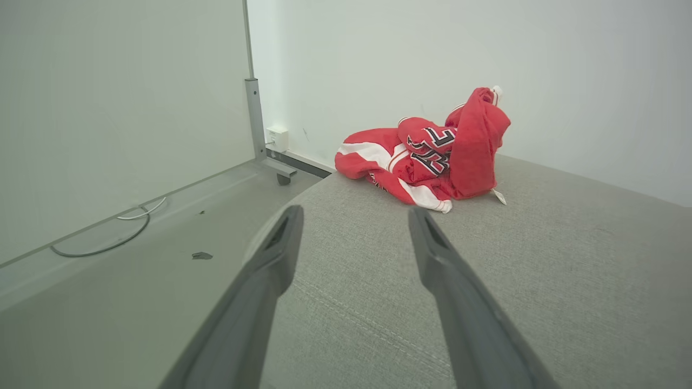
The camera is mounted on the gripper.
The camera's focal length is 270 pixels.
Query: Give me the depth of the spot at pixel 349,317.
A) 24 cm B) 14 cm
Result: A
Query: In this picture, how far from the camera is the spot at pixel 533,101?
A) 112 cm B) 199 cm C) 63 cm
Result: C
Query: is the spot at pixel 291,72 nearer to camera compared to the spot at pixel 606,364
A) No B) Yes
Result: A
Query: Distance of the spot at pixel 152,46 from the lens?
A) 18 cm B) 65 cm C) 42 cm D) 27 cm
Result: B
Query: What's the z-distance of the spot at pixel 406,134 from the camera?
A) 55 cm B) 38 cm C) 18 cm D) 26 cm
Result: B
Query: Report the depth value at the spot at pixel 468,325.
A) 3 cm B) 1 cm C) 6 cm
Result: C
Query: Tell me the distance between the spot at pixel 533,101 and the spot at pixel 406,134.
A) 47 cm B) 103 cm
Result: A
